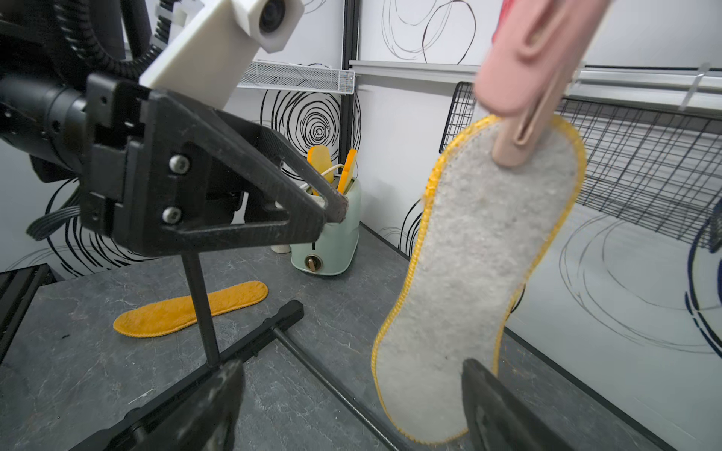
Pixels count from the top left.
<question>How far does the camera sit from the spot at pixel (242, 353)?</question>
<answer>From the viewpoint of this photo, the spot at pixel (242, 353) is 0.388 m away.</answer>
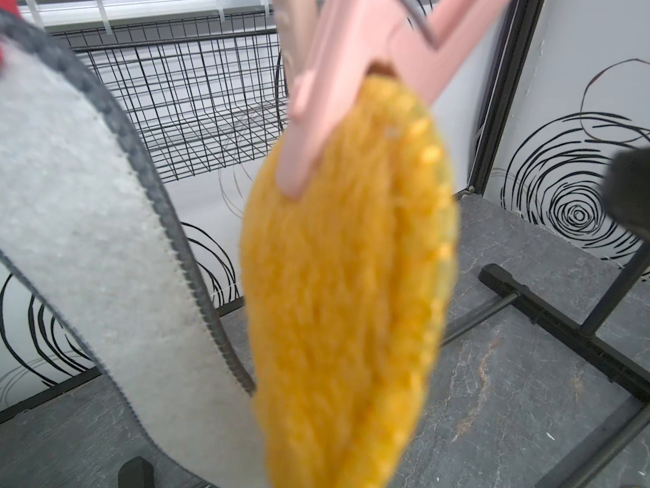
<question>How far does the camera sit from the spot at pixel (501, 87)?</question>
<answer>From the viewpoint of this photo, the spot at pixel (501, 87) is 0.656 m away.</answer>
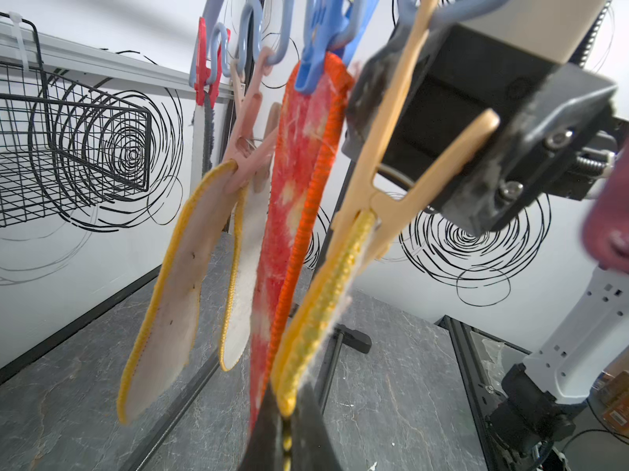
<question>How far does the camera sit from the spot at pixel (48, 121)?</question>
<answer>From the viewpoint of this photo, the spot at pixel (48, 121) is 0.323 m away.</answer>
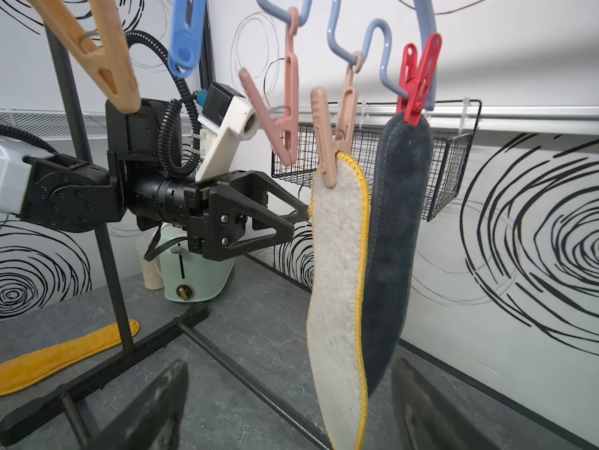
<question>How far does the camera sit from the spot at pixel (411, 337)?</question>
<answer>From the viewpoint of this photo, the spot at pixel (411, 337) is 0.532 m away.</answer>
